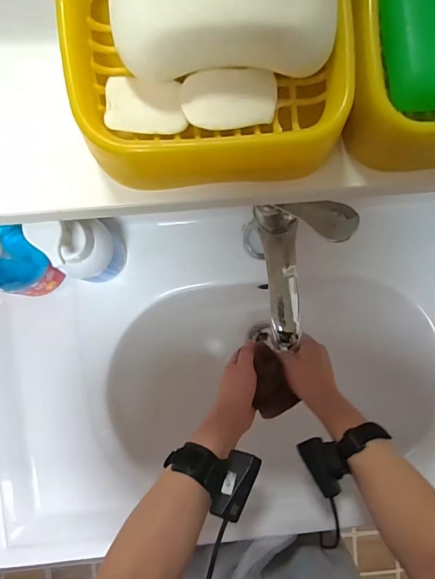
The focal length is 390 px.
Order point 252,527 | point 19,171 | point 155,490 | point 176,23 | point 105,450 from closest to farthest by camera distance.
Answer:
point 176,23 → point 19,171 → point 155,490 → point 252,527 → point 105,450

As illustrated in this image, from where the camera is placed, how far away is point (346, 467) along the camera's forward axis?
41.1cm

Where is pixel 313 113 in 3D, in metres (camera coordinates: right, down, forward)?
(0.045, -0.078, 0.191)

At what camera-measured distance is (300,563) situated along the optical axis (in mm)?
497

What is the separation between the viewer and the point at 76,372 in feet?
1.745

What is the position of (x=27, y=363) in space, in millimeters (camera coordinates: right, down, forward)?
(-250, 105, 527)

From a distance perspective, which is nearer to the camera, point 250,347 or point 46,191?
point 46,191

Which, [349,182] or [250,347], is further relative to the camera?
[250,347]

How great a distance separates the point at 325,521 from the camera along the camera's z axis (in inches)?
17.87

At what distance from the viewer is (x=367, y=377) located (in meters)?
0.633

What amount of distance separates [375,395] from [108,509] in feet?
1.495

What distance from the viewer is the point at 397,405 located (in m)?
0.583

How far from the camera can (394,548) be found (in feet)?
1.104

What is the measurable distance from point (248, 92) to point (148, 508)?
353 mm

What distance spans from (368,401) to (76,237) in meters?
0.519

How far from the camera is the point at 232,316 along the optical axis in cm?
66.0

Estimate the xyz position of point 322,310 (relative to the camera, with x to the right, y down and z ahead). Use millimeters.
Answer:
(188, 43, 675)

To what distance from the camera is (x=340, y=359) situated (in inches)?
26.42

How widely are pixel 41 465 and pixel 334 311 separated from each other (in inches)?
19.89

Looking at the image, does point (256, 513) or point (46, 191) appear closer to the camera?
point (46, 191)

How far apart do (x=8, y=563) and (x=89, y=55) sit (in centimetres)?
57.9

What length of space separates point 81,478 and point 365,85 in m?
0.539

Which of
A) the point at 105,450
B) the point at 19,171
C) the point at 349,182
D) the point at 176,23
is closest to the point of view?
the point at 176,23
